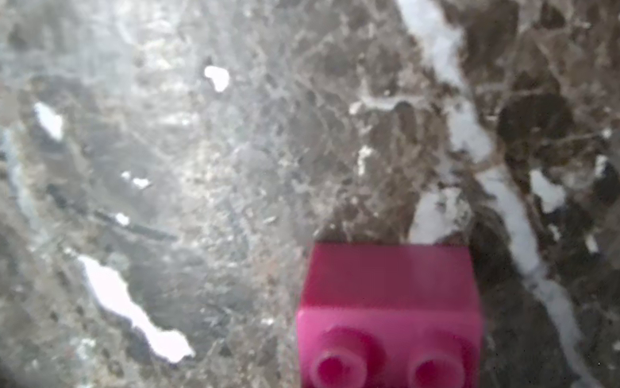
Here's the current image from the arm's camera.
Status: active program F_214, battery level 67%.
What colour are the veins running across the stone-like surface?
The veins are white.
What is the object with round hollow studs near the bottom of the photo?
It is a plastic toy building brick.
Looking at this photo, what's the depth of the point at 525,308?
About 11.0 centimeters.
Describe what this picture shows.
A pink toy brick with round studs sits on a shiny, marble-like surface with brown and grey patterns and white veins.
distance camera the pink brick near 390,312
About 8.9 centimeters.
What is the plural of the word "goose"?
Geese
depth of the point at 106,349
About 13.2 centimeters.
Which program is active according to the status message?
The active program is F_214.
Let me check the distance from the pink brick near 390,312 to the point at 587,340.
About 5.2 centimeters.
